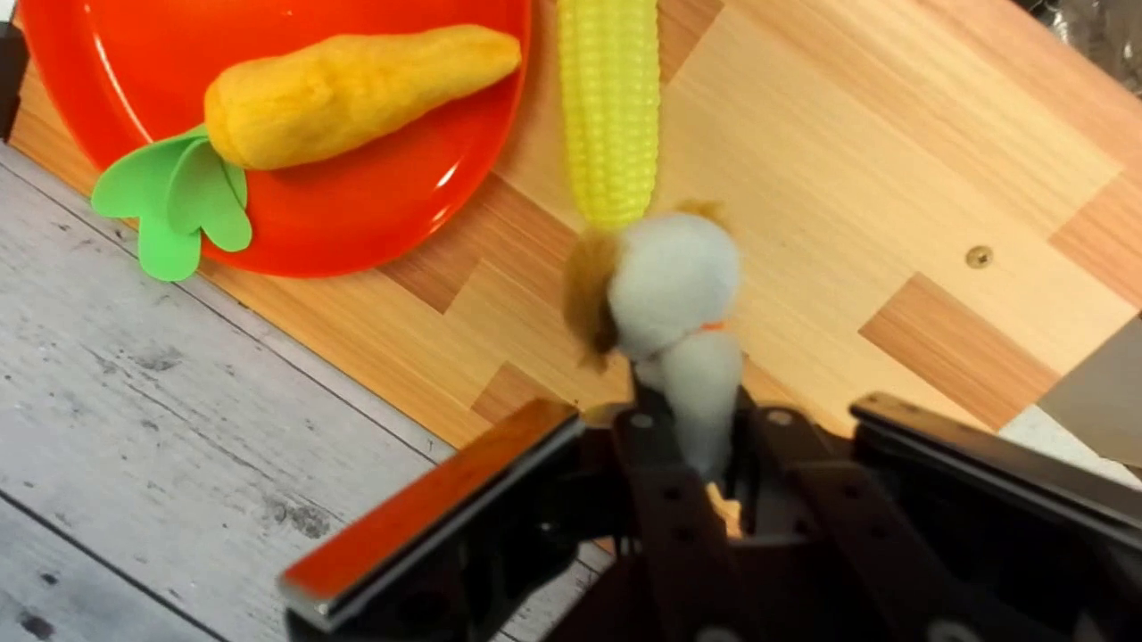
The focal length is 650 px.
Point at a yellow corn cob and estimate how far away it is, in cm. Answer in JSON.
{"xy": [608, 28], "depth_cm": 20.9}
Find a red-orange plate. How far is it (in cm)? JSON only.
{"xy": [132, 54], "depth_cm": 25.8}
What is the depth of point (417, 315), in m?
0.27
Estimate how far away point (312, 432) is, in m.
0.25
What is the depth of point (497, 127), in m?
0.23
